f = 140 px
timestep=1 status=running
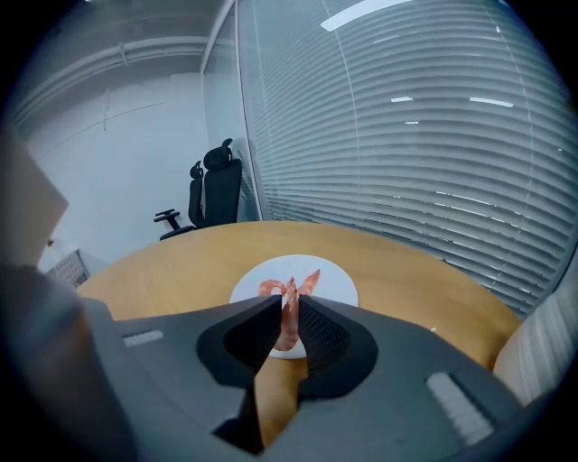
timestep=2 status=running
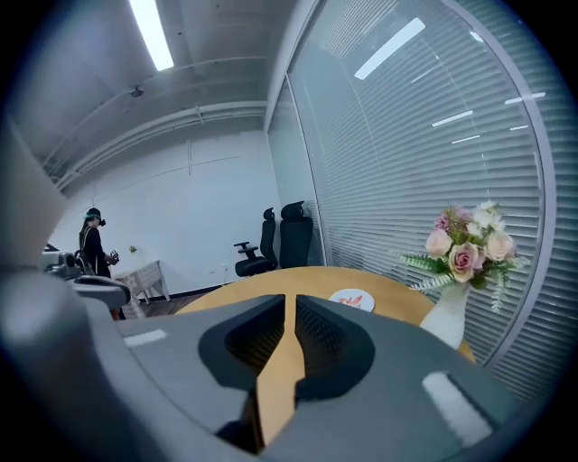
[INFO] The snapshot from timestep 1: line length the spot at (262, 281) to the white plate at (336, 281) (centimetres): 10
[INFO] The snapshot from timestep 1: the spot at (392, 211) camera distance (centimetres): 26
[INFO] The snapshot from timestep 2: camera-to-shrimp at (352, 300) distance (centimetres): 40
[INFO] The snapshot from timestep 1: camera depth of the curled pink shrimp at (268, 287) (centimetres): 17
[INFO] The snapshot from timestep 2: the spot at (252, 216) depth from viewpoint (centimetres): 210
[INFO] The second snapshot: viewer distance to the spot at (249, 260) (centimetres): 198
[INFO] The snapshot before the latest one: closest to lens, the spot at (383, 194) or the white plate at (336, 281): white plate at (336, 281)
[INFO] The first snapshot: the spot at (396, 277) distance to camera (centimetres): 16
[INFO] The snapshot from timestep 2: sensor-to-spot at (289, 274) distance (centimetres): 72
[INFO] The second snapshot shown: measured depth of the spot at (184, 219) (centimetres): 183
